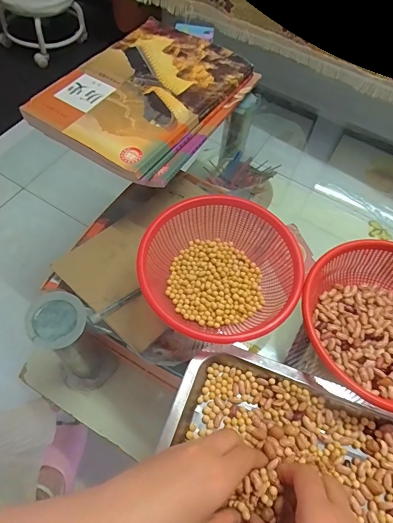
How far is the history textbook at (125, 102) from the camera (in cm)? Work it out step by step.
Opposite edges: (20, 110), (258, 75)
Actual size ≈ 36.1 cm
Apparent size = √((258 - 20)² + (110 - 75)²) = 241 px
Focal length ≈ 360 px
Distance = focal length × actual size / apparent size = 360 × 36.1 / 241 = 53.9 cm
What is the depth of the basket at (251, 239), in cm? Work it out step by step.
Opposite edges: (136, 272), (304, 272)
Actual size ≈ 18.5 cm
Apparent size = 304 - 136 = 168 px
Distance = focal length × actual size / apparent size = 360 × 18.5 / 168 = 39.6 cm
